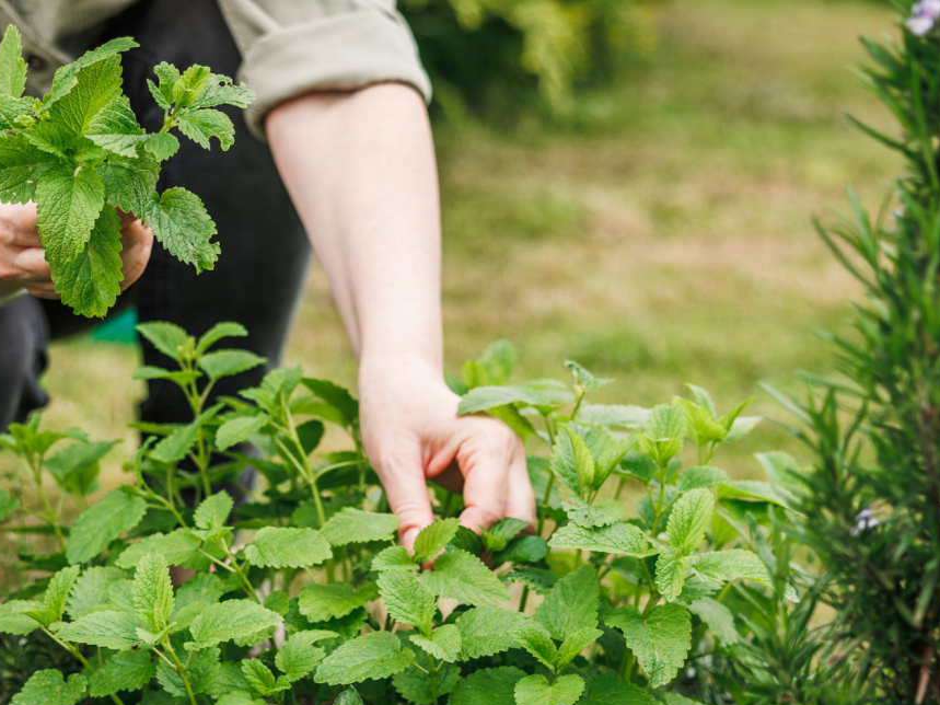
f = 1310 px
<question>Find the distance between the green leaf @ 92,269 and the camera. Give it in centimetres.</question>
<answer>Around 79.5 centimetres.</answer>
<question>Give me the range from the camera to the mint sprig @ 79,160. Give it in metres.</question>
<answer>Estimated at 0.783 metres.</answer>
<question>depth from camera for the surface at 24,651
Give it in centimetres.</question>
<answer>About 103.3 centimetres from the camera.</answer>
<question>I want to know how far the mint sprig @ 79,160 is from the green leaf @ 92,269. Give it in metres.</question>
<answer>I'd say 0.065 metres.</answer>
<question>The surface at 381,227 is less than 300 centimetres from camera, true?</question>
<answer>yes</answer>
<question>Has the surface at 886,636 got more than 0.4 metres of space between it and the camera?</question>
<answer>yes</answer>
